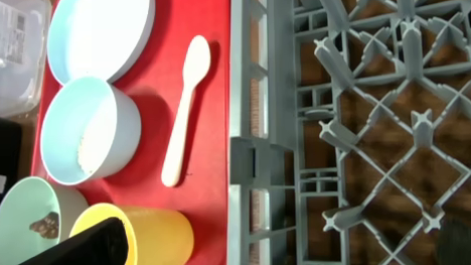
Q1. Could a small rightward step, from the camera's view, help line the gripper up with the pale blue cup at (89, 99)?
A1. No

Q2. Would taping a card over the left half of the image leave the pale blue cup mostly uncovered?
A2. No

